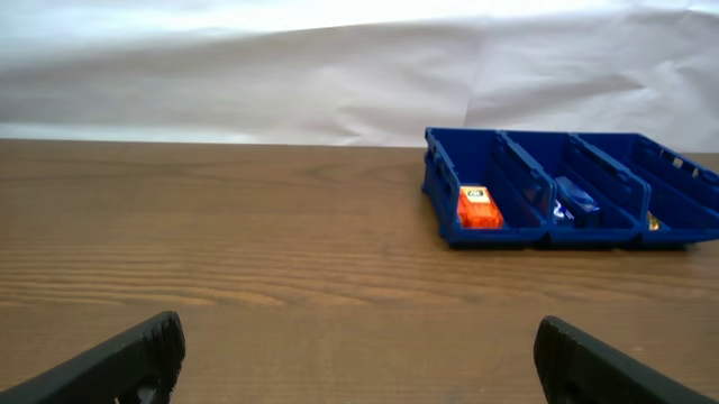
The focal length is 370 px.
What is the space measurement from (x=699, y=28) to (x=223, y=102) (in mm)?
728

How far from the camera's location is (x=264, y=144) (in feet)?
2.046

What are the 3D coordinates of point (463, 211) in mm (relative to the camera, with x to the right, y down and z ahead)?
(123, 9, 400)

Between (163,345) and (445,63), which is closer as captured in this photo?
(163,345)

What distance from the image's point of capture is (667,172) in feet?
1.399

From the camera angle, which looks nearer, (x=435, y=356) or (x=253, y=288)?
(x=435, y=356)

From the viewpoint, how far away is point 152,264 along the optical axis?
0.364 metres

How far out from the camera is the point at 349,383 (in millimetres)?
264

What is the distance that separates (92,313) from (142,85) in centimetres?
39.4

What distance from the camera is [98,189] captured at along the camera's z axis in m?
0.482

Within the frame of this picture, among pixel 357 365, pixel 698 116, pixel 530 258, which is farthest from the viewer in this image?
pixel 698 116

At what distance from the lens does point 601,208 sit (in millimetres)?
416

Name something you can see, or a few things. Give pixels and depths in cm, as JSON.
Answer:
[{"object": "white sheet", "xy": [281, 77], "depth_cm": 56.5}, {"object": "blue candy", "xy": [575, 202], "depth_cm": 41.2}, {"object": "blue tray", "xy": [451, 213], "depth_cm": 38.6}, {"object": "orange candy", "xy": [478, 208], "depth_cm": 40.1}]

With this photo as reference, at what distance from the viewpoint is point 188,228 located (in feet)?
1.364

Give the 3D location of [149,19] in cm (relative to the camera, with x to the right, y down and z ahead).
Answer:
(-29.0, -26.4, 51.8)

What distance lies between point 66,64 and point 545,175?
67.8cm

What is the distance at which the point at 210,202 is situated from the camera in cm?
46.5

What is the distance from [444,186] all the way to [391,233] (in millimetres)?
80
